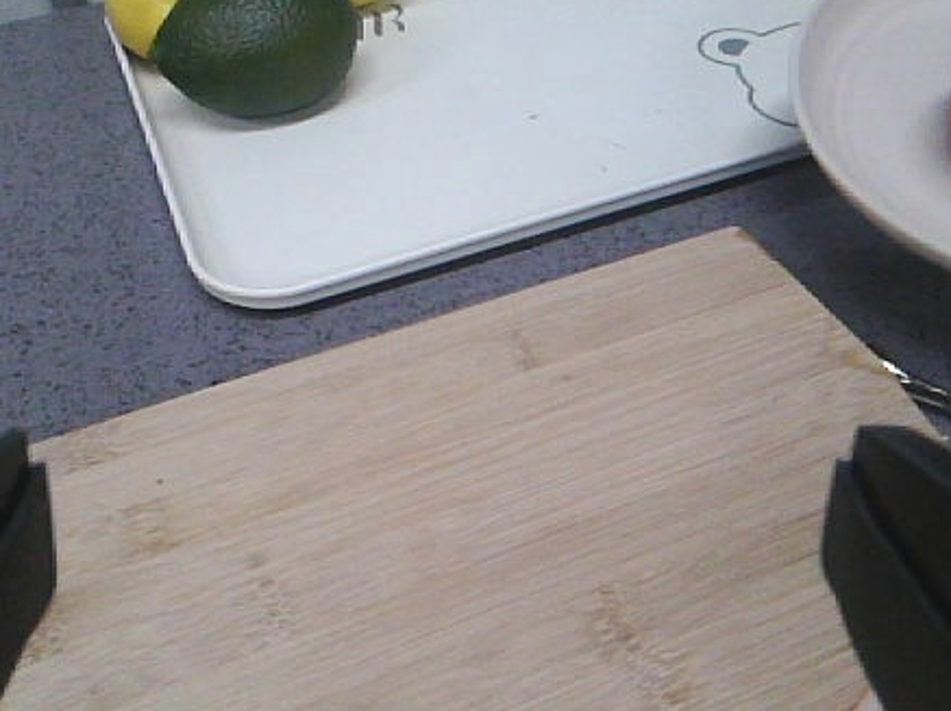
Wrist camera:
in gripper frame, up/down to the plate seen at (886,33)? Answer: Up by 1.1 cm
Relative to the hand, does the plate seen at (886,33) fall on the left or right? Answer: Right
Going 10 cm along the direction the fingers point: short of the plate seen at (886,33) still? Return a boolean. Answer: True
